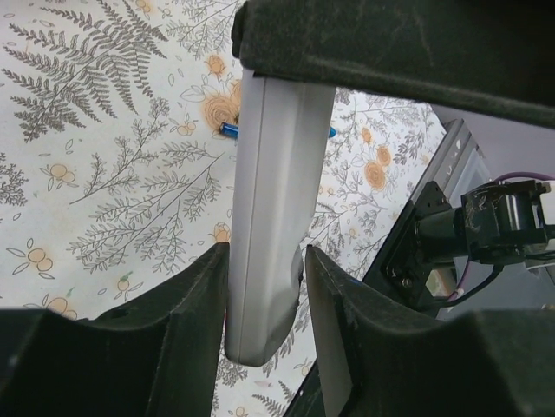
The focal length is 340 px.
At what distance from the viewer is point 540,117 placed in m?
0.072

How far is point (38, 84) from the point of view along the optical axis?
0.246m

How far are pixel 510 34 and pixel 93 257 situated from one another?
0.255 meters

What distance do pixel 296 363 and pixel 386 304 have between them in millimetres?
260

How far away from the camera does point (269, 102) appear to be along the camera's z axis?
7.5 cm

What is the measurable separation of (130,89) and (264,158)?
251 millimetres

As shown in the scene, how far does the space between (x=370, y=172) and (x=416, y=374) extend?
42.0cm

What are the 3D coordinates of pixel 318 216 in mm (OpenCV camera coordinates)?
(52, 6, 372)

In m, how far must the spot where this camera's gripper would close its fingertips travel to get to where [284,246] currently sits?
0.057

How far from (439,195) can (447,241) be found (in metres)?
0.120

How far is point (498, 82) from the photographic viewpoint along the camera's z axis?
7.0 centimetres

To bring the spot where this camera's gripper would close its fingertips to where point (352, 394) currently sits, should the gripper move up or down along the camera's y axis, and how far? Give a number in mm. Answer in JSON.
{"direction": "down", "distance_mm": 19}

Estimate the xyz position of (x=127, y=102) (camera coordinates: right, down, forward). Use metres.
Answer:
(-0.119, -0.091, 0.280)

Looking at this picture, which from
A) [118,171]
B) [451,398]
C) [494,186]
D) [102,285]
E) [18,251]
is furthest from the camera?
[494,186]

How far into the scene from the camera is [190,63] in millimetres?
324

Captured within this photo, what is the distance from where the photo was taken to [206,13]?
349 millimetres

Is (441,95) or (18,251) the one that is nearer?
(441,95)

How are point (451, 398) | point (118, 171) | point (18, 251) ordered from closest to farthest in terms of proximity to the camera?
1. point (451, 398)
2. point (18, 251)
3. point (118, 171)

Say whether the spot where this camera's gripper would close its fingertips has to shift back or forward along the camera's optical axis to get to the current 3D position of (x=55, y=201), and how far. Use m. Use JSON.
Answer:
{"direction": "forward", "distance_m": 0.086}

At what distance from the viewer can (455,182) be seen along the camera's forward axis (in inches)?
22.34

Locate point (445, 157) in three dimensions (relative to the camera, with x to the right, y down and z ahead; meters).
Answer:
(0.293, -0.091, 0.568)

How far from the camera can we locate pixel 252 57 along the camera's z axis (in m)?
0.065

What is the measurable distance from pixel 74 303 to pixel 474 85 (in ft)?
0.826

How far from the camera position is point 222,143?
1.062 feet

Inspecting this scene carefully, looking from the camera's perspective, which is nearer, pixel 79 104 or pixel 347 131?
pixel 79 104

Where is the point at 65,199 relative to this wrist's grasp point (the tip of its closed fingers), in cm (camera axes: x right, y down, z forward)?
(-14.4, -2.7, 9.0)

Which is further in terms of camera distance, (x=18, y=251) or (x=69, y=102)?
(x=69, y=102)
